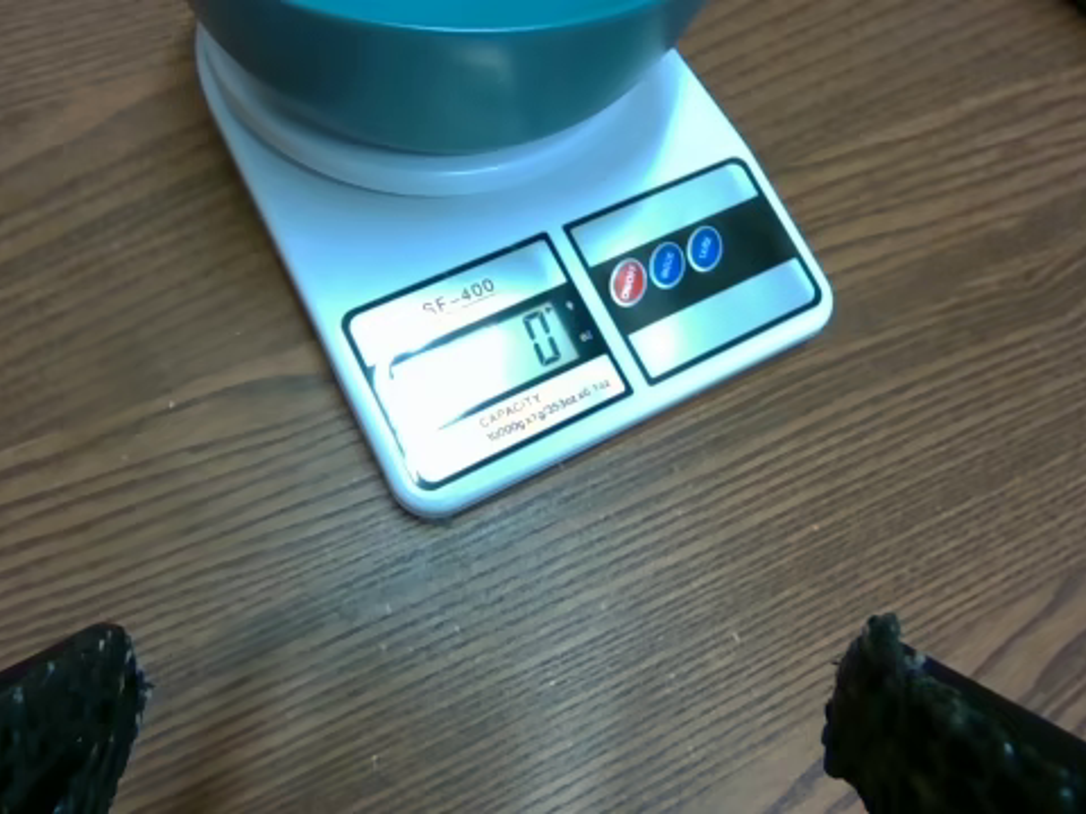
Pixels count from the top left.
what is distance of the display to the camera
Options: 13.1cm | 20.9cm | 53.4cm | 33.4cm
20.9cm
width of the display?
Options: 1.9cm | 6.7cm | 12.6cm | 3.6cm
1.9cm
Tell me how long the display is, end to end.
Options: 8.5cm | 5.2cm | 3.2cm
5.2cm
